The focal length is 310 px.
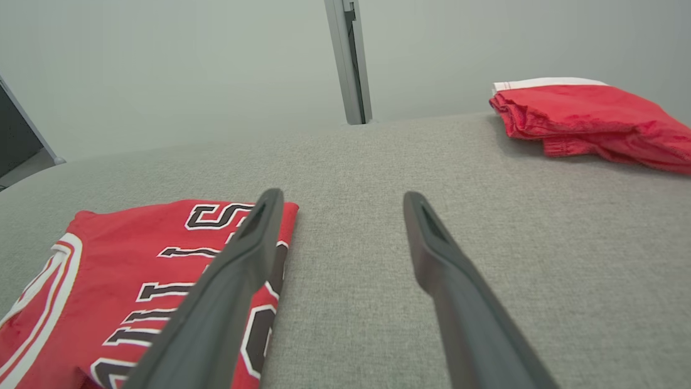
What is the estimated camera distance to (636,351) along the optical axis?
15.3 cm

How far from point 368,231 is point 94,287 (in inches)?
7.67

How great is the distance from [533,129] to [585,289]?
0.152 meters

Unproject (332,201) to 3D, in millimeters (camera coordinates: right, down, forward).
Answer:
(-12, 5, 286)

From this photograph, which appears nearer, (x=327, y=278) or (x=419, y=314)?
(x=419, y=314)

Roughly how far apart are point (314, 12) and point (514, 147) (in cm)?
51.7

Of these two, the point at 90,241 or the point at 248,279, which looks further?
the point at 90,241

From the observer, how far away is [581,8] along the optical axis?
1.808 ft

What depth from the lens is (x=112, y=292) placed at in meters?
0.202

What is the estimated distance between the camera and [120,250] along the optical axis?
0.752ft

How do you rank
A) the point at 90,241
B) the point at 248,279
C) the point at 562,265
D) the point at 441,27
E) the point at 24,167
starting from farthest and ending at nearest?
the point at 24,167 > the point at 441,27 > the point at 90,241 > the point at 562,265 > the point at 248,279

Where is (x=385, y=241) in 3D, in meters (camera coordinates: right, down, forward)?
(0.030, 0.035, 0.235)

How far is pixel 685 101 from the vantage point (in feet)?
1.993

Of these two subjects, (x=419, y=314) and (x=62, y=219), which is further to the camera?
(x=62, y=219)

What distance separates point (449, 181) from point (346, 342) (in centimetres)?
17.1

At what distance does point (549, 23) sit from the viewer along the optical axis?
1.888ft

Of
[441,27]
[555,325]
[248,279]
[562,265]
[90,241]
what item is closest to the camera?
[248,279]

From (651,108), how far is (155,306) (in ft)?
1.547

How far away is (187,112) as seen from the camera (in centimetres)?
82.4

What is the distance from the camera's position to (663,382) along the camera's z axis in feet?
0.463

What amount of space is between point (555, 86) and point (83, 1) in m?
0.988

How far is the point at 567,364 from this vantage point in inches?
6.12

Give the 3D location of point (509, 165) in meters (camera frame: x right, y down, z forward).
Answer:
(0.156, -0.028, 0.291)
